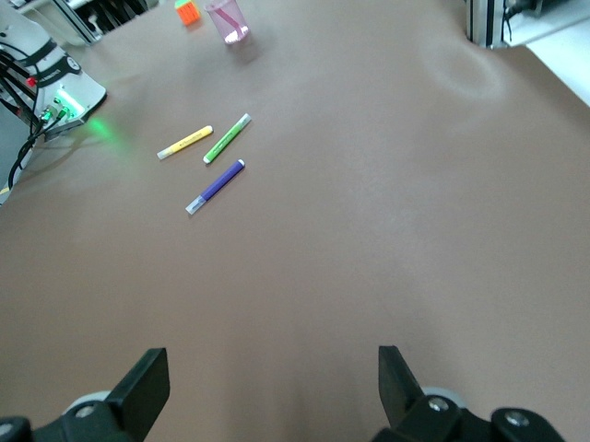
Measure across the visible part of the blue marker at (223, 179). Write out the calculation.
Actual size ≈ 13.1 cm
Endpoints: (188, 211), (244, 161)
Size in pixels = √((244 - 188)² + (211 - 161)²) = 75 px
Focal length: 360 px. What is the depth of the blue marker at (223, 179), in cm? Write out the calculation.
Distance = focal length · actual size / size in pixels = 360 · 13.1 / 75 = 62.9 cm
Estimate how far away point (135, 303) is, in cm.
55.1
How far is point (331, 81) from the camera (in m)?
0.703
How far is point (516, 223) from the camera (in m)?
0.405
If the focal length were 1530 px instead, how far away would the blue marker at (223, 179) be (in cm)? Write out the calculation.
Distance = focal length · actual size / size in pixels = 1530 · 13.1 / 75 = 267.2 cm
